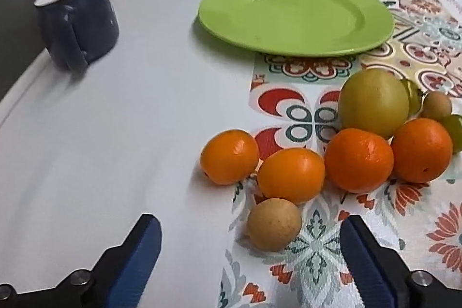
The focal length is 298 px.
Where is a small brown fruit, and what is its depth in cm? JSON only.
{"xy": [274, 224], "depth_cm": 13.9}
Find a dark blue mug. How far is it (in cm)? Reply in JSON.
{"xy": [76, 25], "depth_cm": 24.7}
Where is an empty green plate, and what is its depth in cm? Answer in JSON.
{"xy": [295, 13], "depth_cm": 32.1}
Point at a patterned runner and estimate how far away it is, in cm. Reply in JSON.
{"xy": [317, 301], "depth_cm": 13.3}
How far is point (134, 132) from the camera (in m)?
0.216
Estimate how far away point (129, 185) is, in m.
0.184
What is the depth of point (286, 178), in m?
0.153
